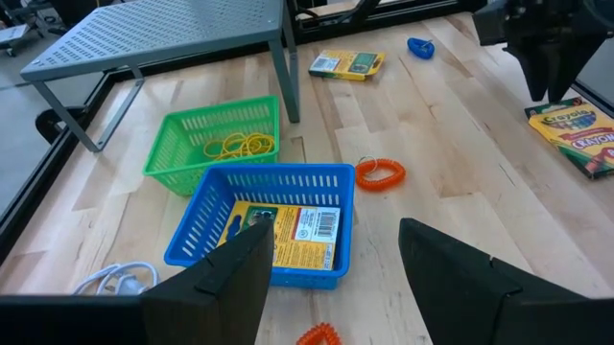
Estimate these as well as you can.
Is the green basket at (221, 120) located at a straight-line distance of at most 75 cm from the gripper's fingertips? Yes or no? yes
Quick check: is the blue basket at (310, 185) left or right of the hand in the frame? left
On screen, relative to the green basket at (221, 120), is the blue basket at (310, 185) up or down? down
